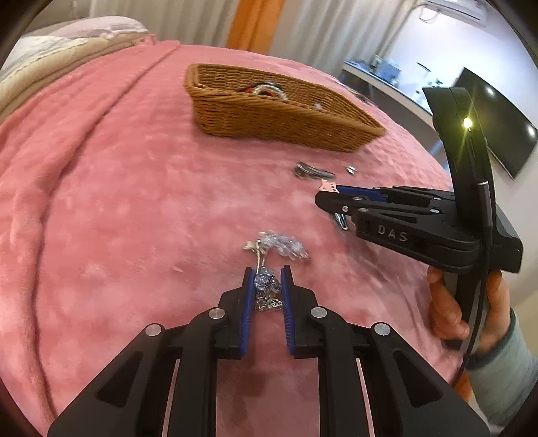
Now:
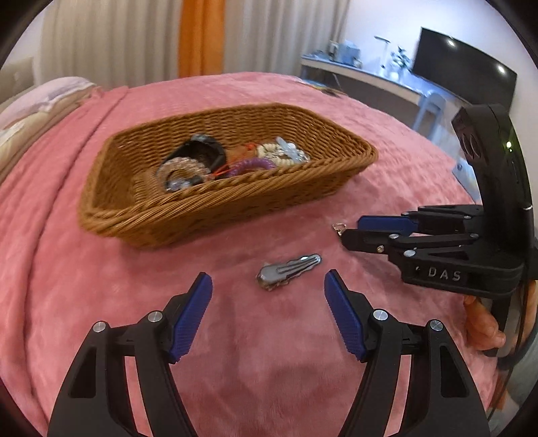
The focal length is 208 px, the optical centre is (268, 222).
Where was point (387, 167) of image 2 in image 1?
[393, 157]
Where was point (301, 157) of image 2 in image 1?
hidden
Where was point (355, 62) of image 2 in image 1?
[393, 81]
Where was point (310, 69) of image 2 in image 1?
[349, 74]
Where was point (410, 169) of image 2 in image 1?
[412, 167]
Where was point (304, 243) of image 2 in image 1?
[324, 166]
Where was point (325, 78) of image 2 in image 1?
[361, 86]
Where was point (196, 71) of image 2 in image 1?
[244, 46]
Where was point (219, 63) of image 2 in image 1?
[267, 46]
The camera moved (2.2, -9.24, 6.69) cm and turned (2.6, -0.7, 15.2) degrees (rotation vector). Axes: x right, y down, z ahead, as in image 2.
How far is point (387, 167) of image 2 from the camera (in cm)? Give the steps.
In image 1: (393, 157)
Lens distortion: too large to triangulate
Depth ≈ 30.6 cm
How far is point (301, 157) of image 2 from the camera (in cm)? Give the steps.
In image 1: hidden, so can't triangulate
Depth ≈ 22.6 cm
